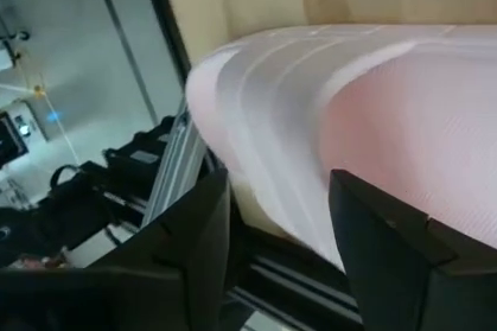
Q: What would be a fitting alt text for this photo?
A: A robot gripper's view of a folded pale pink and white striped piece of fabric on a light wooden surface.
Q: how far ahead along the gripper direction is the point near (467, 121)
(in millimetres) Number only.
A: 37
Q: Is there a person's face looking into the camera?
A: No, no face is visible.
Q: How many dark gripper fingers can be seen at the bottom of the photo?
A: There are two dark gripper fingers.
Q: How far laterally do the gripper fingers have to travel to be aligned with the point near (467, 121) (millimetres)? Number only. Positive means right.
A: 70
